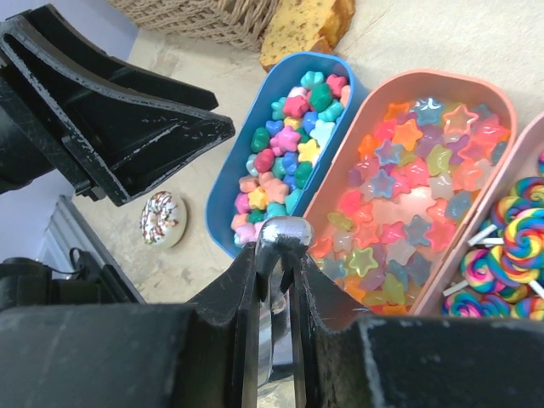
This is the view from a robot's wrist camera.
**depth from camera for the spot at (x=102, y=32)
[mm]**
592 millimeters

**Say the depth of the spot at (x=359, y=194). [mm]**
266 millimeters

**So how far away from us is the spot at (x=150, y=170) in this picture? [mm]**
207 millimeters

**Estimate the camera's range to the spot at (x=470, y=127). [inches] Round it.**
9 inches

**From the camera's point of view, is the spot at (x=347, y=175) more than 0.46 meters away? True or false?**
False

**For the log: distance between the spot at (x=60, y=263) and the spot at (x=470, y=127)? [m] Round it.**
0.67 meters

